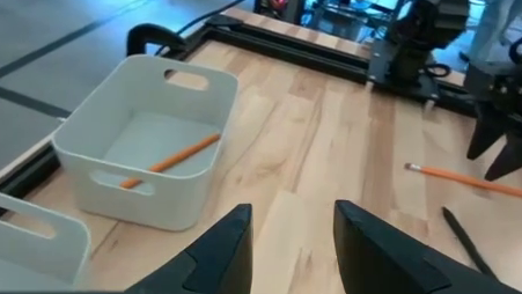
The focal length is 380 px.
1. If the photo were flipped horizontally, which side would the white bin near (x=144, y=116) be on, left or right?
right
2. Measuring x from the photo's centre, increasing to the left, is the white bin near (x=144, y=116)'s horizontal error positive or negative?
positive
